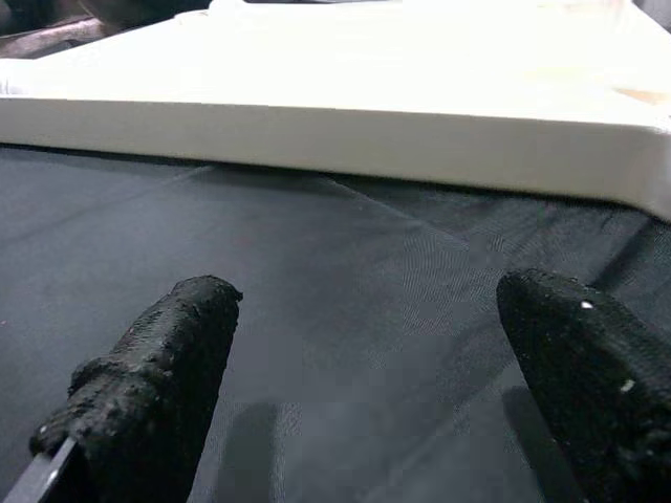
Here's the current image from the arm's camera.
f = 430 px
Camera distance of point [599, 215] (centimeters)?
18.2cm.

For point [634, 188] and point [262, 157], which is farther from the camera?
Point [262, 157].

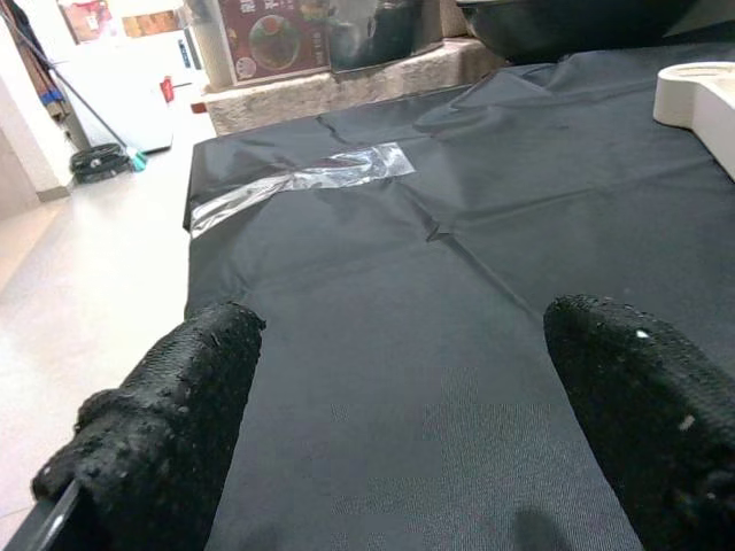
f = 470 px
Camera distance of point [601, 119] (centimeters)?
38.3cm.

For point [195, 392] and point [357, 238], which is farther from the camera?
Point [357, 238].

